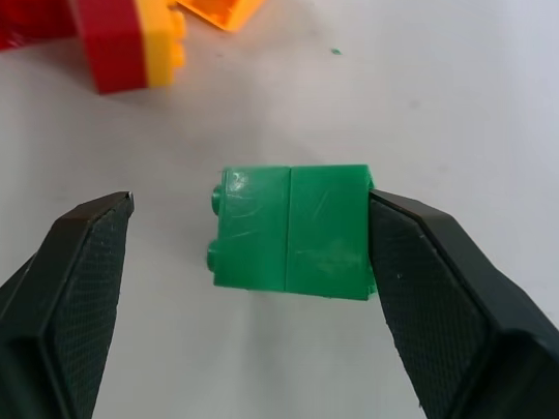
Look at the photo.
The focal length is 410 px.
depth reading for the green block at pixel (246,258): 10.4 centimetres.
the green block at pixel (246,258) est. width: 1.8 centimetres.
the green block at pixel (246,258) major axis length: 3.2 centimetres.
